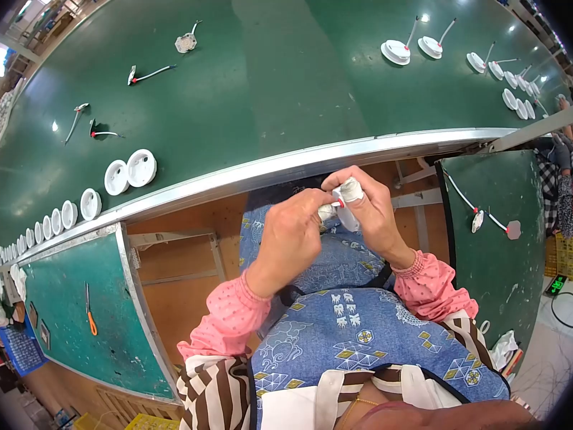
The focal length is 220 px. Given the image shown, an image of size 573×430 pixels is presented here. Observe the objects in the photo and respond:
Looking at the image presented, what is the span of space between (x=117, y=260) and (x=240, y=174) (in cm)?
34.1

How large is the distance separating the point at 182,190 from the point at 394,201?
2.192 feet

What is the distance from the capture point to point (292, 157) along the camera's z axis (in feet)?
1.16

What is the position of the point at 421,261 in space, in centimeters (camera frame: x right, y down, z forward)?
(20.1, 6.7, 27.7)

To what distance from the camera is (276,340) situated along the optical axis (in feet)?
0.85

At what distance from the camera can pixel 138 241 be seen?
45.7cm

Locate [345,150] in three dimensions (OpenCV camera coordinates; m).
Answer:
(0.099, -0.108, 0.349)

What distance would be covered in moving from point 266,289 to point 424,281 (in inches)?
9.29

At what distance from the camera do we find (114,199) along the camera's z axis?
1.210 feet

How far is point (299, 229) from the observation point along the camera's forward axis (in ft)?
0.76

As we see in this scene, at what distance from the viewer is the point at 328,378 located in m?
0.17

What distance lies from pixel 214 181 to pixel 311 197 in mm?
184

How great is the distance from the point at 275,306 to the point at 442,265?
32.4 cm

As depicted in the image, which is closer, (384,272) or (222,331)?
(222,331)

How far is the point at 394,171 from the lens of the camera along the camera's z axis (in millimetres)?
1003

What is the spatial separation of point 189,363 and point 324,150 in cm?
42.0

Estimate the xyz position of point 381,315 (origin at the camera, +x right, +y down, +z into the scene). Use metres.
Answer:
(0.134, 0.137, 0.262)

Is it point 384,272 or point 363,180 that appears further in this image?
point 384,272

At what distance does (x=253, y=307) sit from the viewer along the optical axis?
25.7cm

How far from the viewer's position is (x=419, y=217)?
90.8cm
